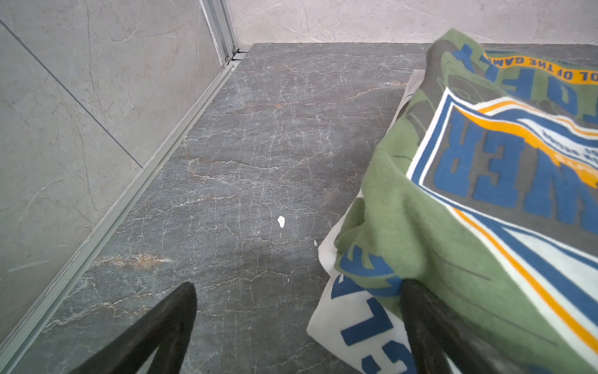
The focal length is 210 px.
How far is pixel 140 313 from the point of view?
146 millimetres

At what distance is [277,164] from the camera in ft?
0.70

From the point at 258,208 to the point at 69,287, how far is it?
0.506ft

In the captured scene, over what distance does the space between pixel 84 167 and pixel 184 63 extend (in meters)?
0.21

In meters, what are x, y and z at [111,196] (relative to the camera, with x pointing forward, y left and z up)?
(0.262, 0.234, -0.019)

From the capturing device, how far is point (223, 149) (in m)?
0.23

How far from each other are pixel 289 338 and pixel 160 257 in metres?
0.12

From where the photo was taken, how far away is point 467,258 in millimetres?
70

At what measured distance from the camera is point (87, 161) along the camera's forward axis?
0.23 m

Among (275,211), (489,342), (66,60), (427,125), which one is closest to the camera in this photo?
(489,342)

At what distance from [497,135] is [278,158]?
0.17 meters

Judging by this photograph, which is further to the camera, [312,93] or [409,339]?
[312,93]

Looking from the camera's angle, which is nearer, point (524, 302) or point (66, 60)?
point (524, 302)

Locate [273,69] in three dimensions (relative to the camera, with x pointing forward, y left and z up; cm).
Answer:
(33.3, 4.0, 16.3)

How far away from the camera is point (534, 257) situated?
2.71 inches

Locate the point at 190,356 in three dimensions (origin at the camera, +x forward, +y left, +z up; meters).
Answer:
(0.130, 0.067, -0.102)

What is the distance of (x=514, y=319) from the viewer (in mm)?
61

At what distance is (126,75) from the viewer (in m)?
0.27

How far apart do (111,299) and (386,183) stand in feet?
0.66

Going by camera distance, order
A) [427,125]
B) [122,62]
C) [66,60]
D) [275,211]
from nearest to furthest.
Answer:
1. [427,125]
2. [275,211]
3. [66,60]
4. [122,62]

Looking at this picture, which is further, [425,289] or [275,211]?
[275,211]

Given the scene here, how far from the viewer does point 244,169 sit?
8.35 inches
